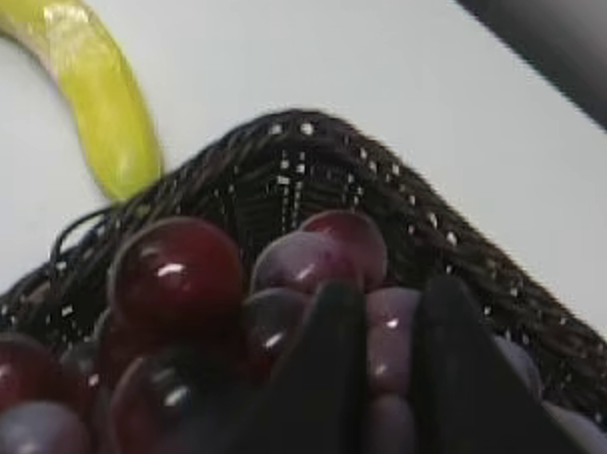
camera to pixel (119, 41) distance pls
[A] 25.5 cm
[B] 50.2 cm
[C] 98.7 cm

[B]

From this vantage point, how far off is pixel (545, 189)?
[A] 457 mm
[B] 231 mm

[A]

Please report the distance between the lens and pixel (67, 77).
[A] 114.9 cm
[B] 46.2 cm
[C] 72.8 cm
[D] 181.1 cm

[B]

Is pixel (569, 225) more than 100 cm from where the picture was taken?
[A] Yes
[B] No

[B]

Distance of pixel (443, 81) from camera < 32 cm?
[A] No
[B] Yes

[A]

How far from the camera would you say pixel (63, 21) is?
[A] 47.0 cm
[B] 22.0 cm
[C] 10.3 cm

[A]

